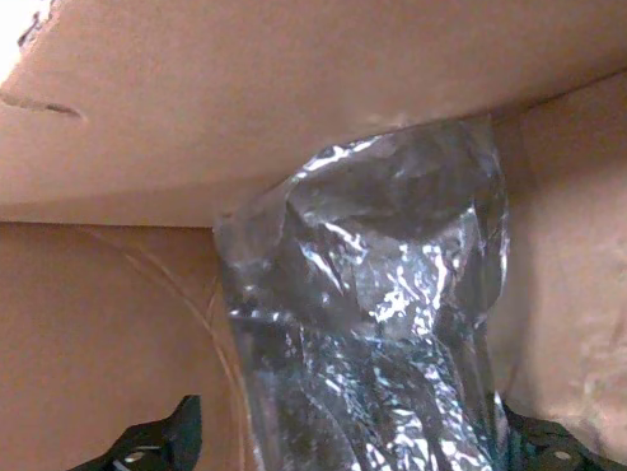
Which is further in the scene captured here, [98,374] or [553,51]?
[98,374]

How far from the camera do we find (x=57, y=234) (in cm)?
23.4

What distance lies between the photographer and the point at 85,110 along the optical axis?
13.7 cm

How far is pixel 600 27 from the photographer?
0.139 meters

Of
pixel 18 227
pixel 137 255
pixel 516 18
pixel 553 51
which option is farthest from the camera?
pixel 137 255

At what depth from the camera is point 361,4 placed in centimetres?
11.1

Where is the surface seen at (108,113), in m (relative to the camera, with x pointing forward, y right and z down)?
(0.141, -0.058, -0.035)

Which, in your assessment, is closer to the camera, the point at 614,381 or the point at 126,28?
the point at 126,28

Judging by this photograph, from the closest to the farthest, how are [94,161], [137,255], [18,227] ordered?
[94,161] < [18,227] < [137,255]

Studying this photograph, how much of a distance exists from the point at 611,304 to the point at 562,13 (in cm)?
10.3

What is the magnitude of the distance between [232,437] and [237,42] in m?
0.231

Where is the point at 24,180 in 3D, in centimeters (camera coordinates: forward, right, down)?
(17.7, -10.3, -2.0)

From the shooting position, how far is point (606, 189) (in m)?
0.176

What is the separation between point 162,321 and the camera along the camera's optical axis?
26.7 centimetres

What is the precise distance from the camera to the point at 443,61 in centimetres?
14.4

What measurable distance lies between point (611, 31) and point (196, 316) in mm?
234

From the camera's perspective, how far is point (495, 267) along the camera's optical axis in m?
0.190

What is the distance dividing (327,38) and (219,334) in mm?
209

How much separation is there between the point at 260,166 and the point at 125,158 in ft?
0.180

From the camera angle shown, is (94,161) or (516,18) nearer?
(516,18)

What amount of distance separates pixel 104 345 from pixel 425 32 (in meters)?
0.201

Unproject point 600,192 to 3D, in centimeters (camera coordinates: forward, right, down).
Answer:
(17.7, 10.4, -1.5)

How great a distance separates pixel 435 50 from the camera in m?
0.138
